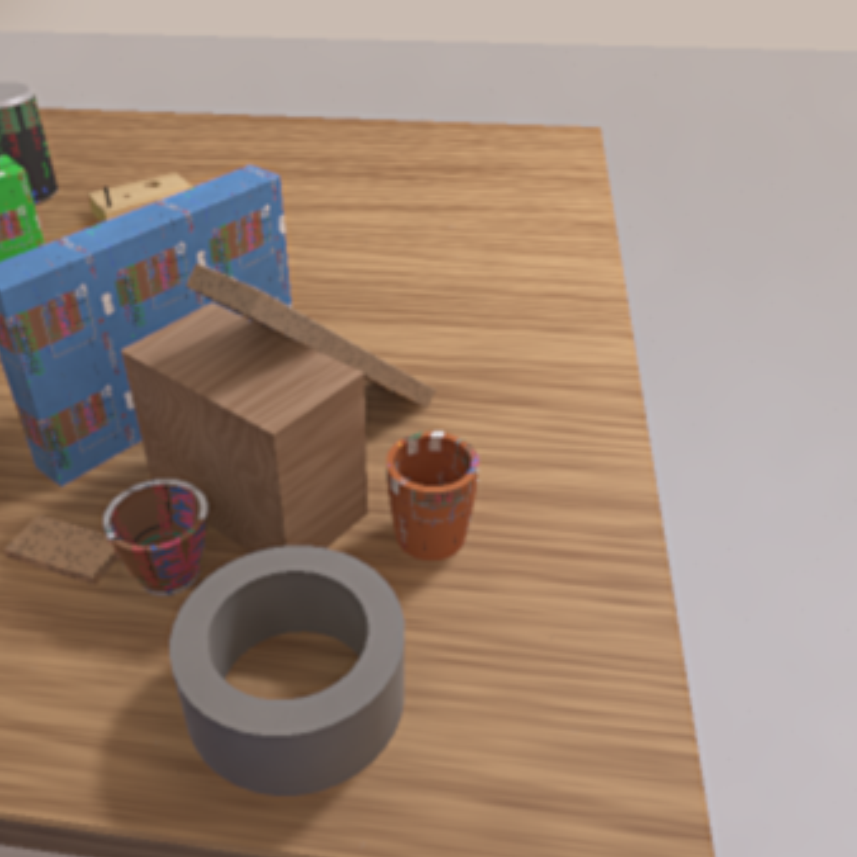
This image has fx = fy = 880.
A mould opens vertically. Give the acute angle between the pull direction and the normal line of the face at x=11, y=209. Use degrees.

~90 deg.

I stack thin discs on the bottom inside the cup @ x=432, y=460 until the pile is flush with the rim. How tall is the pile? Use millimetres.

~55 mm.

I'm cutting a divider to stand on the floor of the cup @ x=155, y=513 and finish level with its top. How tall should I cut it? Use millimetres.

~45 mm.

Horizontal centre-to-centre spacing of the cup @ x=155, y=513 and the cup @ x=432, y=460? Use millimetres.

~155 mm.

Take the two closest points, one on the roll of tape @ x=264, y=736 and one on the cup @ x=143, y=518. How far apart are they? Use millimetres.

~31 mm.

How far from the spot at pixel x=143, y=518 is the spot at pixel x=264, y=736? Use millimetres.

~177 mm.

